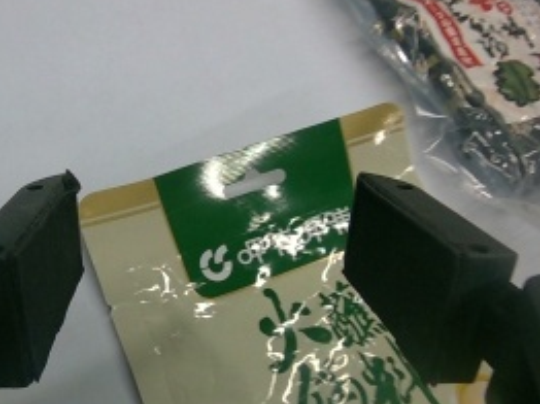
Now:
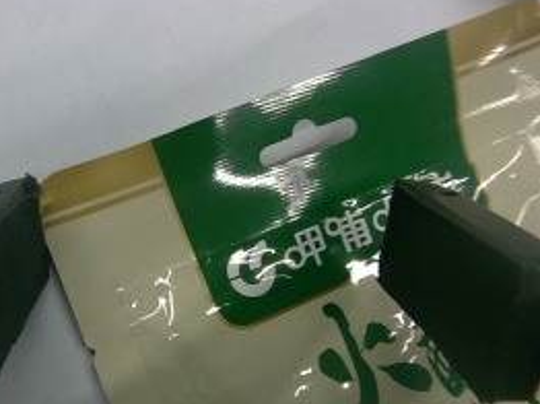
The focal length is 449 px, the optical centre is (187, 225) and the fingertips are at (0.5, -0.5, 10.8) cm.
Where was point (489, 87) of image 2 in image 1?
[369, 154]
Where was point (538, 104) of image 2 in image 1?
[402, 164]
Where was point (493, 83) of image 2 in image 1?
[371, 151]
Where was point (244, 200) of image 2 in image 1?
[213, 218]
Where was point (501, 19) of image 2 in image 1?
[374, 114]
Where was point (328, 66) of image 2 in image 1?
[269, 140]
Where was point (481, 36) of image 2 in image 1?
[361, 123]
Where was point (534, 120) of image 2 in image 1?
[400, 174]
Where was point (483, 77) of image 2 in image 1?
[364, 147]
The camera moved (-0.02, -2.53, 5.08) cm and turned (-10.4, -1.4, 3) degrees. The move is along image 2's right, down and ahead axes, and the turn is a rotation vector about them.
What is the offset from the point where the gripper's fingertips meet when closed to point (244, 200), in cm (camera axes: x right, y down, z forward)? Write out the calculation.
Same point in image 1: (213, 218)
Lens distortion: small
Without the rotation = (213, 218) rotated by (10.4, 1.4, -3) degrees = (222, 134)
Shift in y = 134 − 200 = -66 px
Pixels from centre = 134 − 225 = -91 px
Depth = (focal length × move down − pixels from centre × move ahead) / shift = (449 × (-2.53) − (-91) × 5.08) / (-66) = (-1135.97 − (-462.28)) / (-66) = -673.69 / (-66) = 10.2 cm
Right of the camera = (x − centre x) × depth / focal length = (244 − 187) × 10.2 / 449 = 1.3 cm
Down from the camera = (y − centre y) × depth / focal length = (200 − 225) × 10.2 / 449 = -0.6 cm
From the fingertips = (right, down, depth) − fingertips = (1.3, -0.6, 10.2) − (0.5, -0.5, 10.8) = (0.8, -0.1, -0.6) cm
Between the fingers? yes
